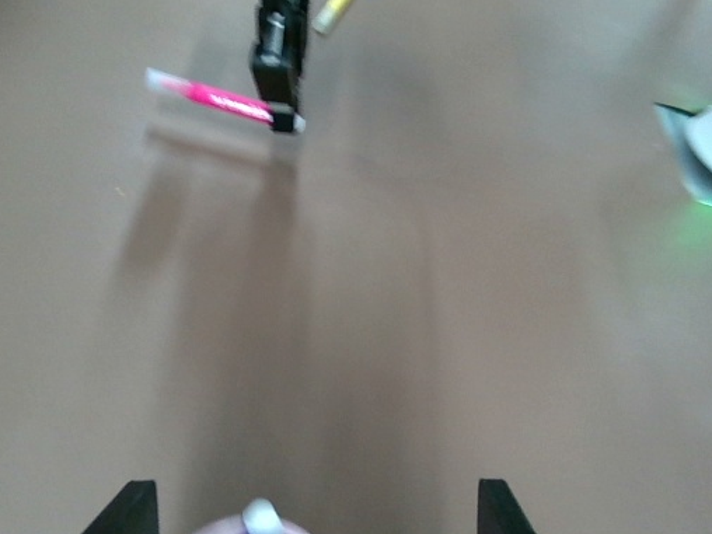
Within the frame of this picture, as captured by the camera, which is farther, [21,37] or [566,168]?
[566,168]

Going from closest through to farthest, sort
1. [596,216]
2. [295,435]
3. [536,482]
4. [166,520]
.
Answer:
[166,520]
[295,435]
[536,482]
[596,216]

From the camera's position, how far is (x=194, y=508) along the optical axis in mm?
330

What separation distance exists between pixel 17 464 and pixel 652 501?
46.3 centimetres

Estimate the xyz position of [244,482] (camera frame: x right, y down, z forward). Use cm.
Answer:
(-7.3, 14.2, 35.1)

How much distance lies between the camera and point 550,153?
0.654 meters

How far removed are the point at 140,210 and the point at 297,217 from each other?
5.21 inches

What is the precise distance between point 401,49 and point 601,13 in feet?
1.467

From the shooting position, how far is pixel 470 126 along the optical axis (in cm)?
63.8

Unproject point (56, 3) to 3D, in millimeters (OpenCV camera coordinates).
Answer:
(-310, -273, 567)

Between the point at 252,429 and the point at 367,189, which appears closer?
the point at 252,429

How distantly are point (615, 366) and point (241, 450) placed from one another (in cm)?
34.9

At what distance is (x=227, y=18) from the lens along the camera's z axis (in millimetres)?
625

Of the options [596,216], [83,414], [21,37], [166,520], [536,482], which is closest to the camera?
[166,520]

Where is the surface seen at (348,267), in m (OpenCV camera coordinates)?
(-0.007, 0.000, 0.476)

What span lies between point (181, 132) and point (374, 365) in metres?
0.281

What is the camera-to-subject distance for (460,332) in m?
0.472

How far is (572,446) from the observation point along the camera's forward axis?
1.446 ft

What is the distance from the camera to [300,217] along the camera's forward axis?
491mm

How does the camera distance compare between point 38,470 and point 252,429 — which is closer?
point 38,470

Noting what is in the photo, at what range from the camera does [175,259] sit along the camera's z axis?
0.432 metres

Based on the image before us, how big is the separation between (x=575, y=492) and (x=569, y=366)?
113 millimetres

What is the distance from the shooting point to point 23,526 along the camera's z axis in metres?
0.298
